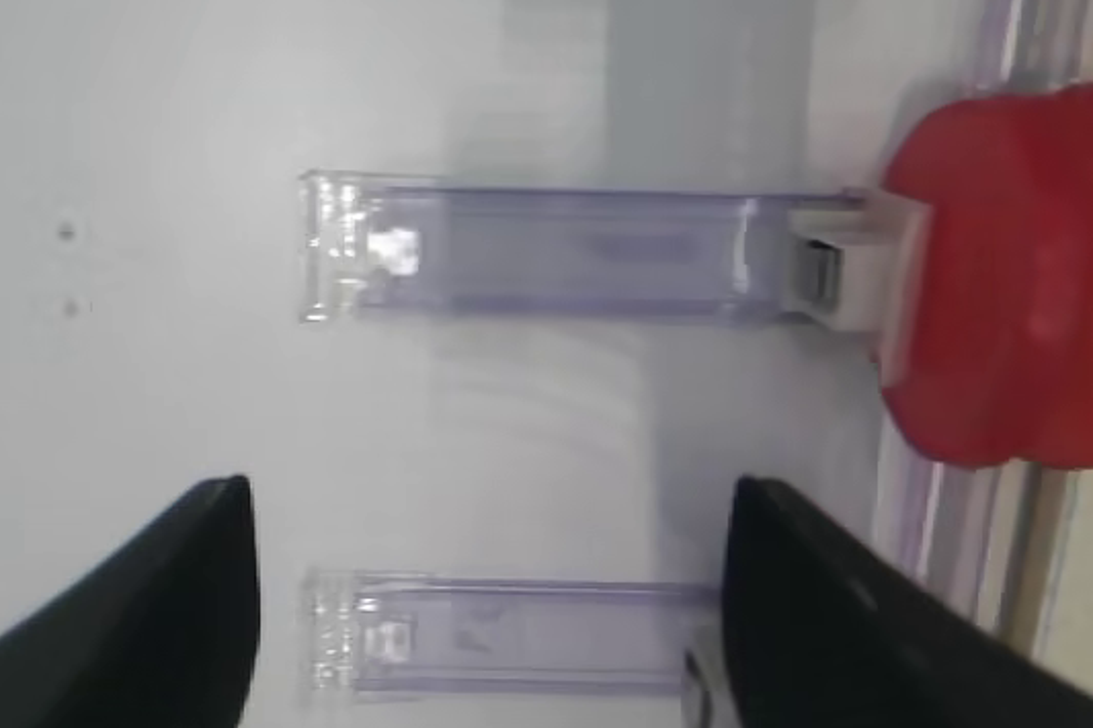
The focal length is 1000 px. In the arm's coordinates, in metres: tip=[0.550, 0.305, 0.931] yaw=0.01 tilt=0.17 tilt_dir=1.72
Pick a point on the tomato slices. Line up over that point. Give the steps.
Tomato slices: at (1028, 277)
Going straight down, the gripper lands at: (497, 275)
Offset right in the picture: about 0.098 m
Offset up in the picture: about 0.016 m
Picture right, in the arm's axes = (cos(yaw), sin(yaw)) = (cos(0.01), sin(0.01)) = (1.000, 0.010)
Picture up, in the arm's axes = (-sin(yaw), cos(yaw)) = (-0.010, 1.000)
Move = offset right * picture right + offset up * picture up = 0.098 * (1.000, 0.010) + 0.016 * (-0.010, 1.000) = (0.098, 0.017) m
Target = tip + move = (0.550, 0.305) + (0.098, 0.017) = (0.648, 0.322) m
Length of the move = sqrt(0.098^2 + 0.017^2) = 0.099 m
Lined up before the move (within 0.02 m)? 0.099 >= 0.02, so no
